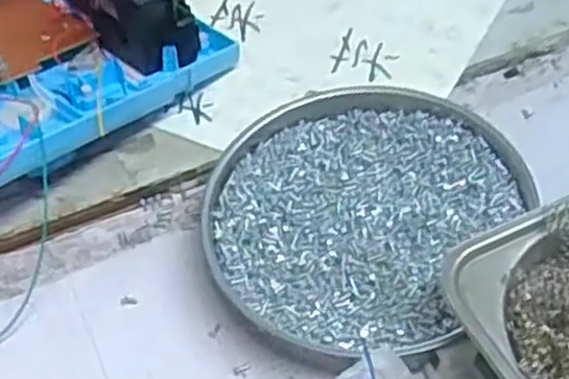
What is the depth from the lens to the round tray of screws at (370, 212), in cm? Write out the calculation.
Edges: (202, 202), (540, 202)
True span across the view ≈ 14.6 cm
Apparent span = 540 − 202 = 338 px
Focal length ≈ 810 px
Distance = focal length × true span ÷ apparent span = 810 × 14.6 ÷ 338 = 35.0 cm
